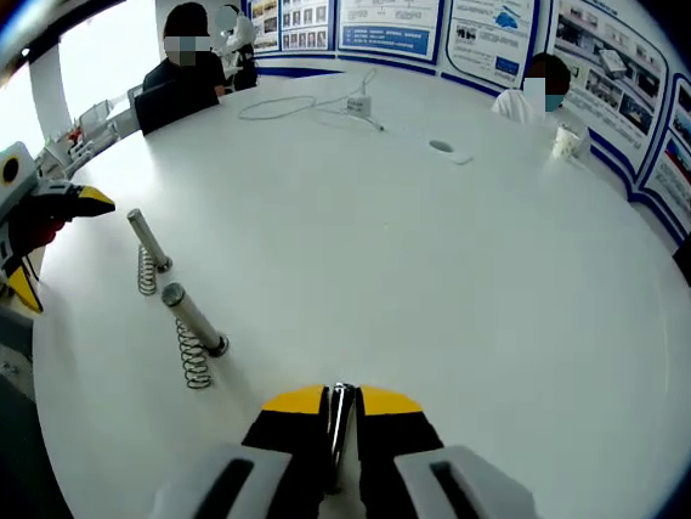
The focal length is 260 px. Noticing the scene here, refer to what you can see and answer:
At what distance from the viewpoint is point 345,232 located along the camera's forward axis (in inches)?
8.08

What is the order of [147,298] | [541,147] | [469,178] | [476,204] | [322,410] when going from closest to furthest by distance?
[322,410], [147,298], [476,204], [469,178], [541,147]

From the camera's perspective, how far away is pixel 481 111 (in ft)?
1.997

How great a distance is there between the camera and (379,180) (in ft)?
0.864

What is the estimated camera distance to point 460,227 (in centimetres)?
21.8

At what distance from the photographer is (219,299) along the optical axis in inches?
6.23

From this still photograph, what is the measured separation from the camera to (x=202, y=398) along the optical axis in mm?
113

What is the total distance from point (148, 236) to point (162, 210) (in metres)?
0.101

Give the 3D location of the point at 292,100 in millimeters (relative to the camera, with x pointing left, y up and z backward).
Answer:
(123, 373, -507)

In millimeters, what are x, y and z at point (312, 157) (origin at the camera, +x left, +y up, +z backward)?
(40, 125, -294)

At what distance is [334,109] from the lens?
0.444 metres

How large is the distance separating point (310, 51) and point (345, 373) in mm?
3462

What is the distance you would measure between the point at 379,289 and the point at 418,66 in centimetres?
236.4

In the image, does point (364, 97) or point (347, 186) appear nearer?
point (347, 186)

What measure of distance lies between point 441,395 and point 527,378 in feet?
0.220

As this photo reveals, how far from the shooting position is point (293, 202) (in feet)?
0.758

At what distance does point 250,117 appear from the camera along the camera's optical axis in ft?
1.389

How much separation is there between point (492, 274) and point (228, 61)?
2.560m

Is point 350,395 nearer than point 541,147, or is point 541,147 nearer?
point 350,395

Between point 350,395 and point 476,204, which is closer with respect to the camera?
point 350,395

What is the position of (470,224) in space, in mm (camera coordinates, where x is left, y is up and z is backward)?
(-120, 34, -223)

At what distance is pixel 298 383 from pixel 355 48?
289.5cm

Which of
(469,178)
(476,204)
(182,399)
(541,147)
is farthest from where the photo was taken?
(541,147)
